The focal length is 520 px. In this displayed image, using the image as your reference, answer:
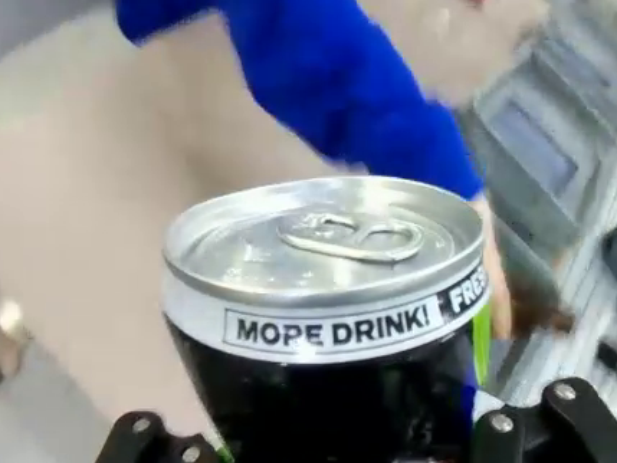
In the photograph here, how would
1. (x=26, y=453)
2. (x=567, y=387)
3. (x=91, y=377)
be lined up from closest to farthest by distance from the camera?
(x=567, y=387)
(x=91, y=377)
(x=26, y=453)

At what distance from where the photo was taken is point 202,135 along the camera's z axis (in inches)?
22.78

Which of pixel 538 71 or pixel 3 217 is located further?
pixel 538 71

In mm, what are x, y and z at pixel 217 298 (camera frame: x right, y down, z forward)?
(-17, 12, 94)

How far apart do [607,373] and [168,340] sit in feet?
2.340

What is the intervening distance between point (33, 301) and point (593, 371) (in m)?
0.809

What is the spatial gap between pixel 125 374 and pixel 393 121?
31.2 centimetres

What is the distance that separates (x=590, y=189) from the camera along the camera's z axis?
2.274 feet

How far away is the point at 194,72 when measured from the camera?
62.4 centimetres

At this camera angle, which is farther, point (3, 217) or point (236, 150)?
point (236, 150)

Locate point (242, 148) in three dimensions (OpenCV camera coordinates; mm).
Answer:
(-76, -94, 587)

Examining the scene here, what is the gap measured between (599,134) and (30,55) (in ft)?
5.550

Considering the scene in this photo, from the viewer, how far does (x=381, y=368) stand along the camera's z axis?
88 millimetres

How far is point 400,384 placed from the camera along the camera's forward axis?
90 millimetres

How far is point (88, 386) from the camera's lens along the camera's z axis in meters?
0.414

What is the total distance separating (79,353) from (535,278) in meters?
0.477

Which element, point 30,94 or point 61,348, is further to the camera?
point 30,94

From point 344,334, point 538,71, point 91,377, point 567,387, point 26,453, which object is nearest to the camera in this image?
point 344,334

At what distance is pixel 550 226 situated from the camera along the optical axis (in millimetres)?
569

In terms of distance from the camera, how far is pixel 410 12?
0.833m

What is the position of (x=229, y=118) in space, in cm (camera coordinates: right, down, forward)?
(-9.4, -13.3, 60.2)

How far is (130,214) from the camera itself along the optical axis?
506 mm

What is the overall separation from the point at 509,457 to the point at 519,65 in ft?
2.493
